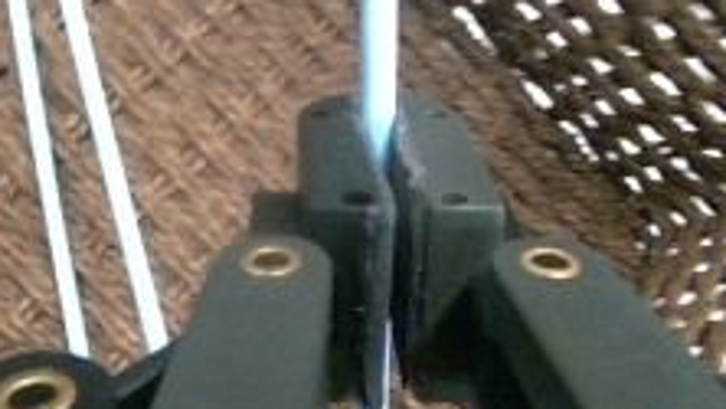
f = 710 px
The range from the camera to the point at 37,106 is 18.9 centimeters.
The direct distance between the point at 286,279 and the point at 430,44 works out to 17.9 centimeters.
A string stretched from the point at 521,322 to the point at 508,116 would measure 18.4 centimeters.
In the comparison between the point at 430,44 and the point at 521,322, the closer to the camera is the point at 521,322.
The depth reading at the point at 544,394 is 6.8 centimeters.
